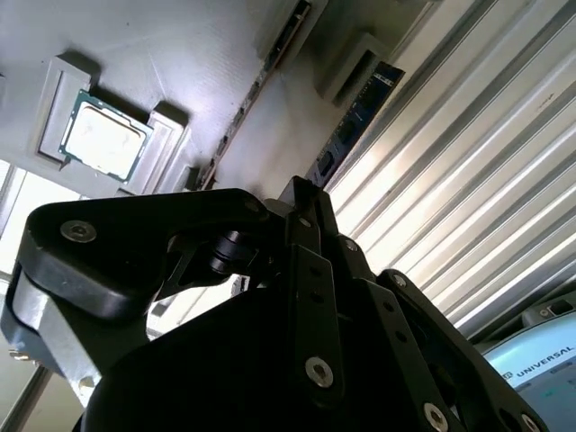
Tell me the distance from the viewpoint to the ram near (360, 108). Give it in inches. about 5.7 inches
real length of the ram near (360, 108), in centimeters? about 5.6 centimeters
